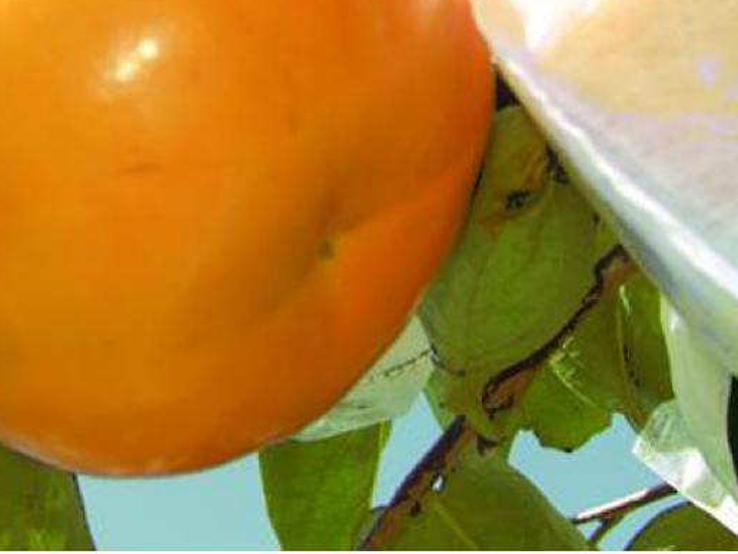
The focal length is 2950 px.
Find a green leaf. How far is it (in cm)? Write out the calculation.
Pixel: (509, 268)
Opposite edges: (469, 420), (538, 130)
Size in the image = sqrt((538 - 469)^2 + (420 - 130)^2) = 298 px
Physical size ≈ 4.3 cm
Distance = focal length * physical size / size in the image = 2950 * 4.3 / 298 = 42.6 cm
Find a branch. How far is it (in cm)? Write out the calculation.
Pixel: (539, 357)
Opposite edges: (488, 412), (628, 256)
Size in the image = sqrt((628 - 488)^2 + (412 - 256)^2) = 210 px
Physical size ≈ 3.2 cm
Distance = focal length * physical size / size in the image = 2950 * 3.2 / 210 = 45.0 cm
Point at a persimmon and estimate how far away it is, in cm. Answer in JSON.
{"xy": [160, 130], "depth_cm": 34.7}
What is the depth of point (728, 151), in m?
0.399
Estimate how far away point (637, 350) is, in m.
0.542
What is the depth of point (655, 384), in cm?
54.4
